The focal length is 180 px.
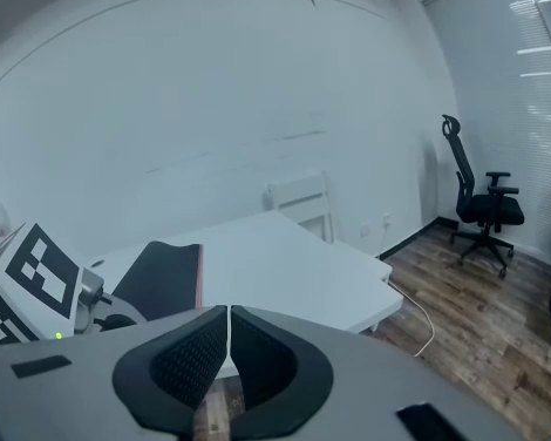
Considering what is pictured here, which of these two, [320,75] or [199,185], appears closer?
[199,185]

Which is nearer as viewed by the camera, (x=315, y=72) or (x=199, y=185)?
(x=199, y=185)

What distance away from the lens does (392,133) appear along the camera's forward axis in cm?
117.6

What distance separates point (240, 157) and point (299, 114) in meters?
0.409

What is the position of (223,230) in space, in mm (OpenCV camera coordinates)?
(-188, 37, 623)

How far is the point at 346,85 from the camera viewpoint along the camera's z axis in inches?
37.64

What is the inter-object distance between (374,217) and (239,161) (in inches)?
40.16

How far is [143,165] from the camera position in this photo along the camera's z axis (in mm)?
649

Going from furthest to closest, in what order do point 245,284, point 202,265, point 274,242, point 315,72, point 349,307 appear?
point 315,72
point 274,242
point 202,265
point 245,284
point 349,307

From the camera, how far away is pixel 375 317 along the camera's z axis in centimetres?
21.0

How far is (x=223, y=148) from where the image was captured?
77.9cm

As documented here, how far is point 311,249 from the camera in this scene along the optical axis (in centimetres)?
39.9

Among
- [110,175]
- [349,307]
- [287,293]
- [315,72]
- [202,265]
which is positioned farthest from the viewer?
[315,72]

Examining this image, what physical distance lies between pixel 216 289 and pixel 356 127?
1.208 metres

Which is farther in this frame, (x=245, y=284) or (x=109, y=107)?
(x=109, y=107)

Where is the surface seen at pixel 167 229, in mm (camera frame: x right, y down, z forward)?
(-520, 45, 751)

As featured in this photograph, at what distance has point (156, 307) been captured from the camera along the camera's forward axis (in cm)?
25.7

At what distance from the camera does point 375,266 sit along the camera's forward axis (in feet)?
2.610

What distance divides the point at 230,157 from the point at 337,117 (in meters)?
0.688

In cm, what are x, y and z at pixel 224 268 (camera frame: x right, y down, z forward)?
(-11.2, 10.8, 38.0)

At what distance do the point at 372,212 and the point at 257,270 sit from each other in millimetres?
1148

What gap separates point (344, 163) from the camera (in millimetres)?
1056

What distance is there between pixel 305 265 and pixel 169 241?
535 millimetres
